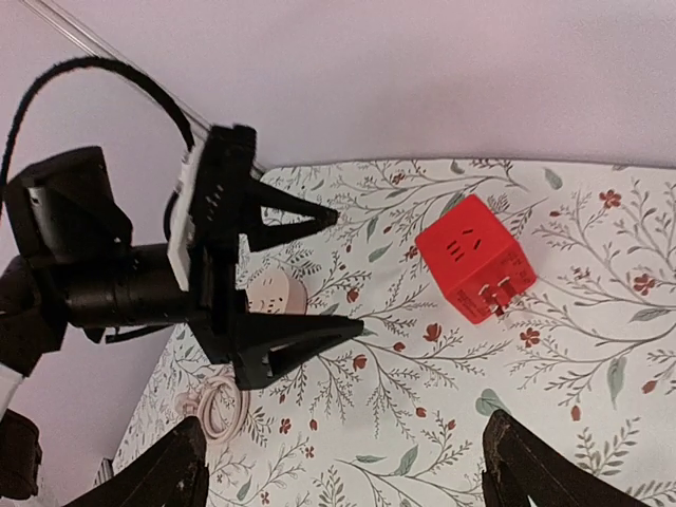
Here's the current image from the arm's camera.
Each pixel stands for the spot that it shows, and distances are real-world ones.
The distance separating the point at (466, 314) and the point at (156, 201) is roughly 596 millimetres.
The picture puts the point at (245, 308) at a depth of 238 millimetres.
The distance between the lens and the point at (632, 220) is 202 millimetres.
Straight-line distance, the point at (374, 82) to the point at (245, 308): 240 millimetres.
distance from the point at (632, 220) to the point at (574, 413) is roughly 143 millimetres
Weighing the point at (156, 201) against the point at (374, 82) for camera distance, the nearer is the point at (374, 82).
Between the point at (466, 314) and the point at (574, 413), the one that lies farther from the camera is the point at (466, 314).
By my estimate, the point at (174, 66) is 468 millimetres from the camera.
